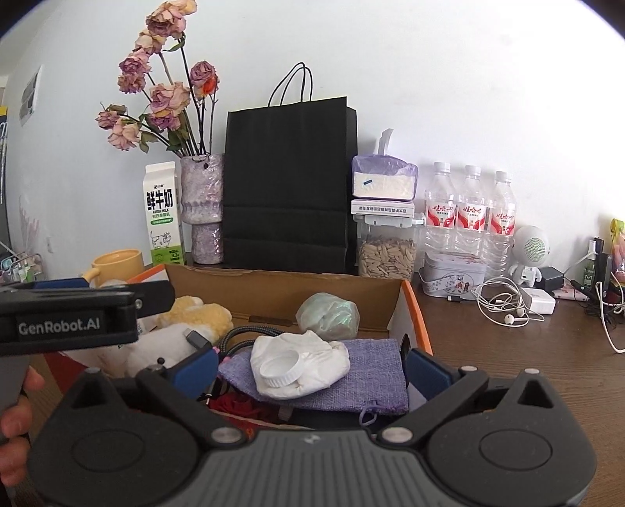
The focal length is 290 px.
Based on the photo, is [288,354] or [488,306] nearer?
[288,354]

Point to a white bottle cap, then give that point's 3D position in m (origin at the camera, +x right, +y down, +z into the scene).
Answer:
(283, 368), at (-0.019, 0.057, 0.185)

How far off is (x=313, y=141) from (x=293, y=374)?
1.338 ft

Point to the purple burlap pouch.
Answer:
[363, 374]

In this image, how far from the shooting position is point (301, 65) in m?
0.498

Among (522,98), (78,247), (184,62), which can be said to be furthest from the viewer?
(78,247)

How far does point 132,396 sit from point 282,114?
51.9 centimetres

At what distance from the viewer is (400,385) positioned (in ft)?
0.642

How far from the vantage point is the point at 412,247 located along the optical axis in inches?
18.14

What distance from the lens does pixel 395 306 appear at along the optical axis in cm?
33.0

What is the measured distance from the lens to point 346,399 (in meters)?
0.185

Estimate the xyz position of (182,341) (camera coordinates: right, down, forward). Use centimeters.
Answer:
(-11.3, 5.2, 23.0)

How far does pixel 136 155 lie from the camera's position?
711 millimetres

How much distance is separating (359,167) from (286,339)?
30.1 centimetres

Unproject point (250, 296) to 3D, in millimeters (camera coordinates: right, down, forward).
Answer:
(-79, 18, 362)

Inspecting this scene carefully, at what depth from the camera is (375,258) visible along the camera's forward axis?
1.572 feet

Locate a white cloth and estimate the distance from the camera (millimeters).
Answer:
(304,359), 197 millimeters

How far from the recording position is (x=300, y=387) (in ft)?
0.568

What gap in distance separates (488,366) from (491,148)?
1.408 ft

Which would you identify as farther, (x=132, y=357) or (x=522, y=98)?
(x=522, y=98)
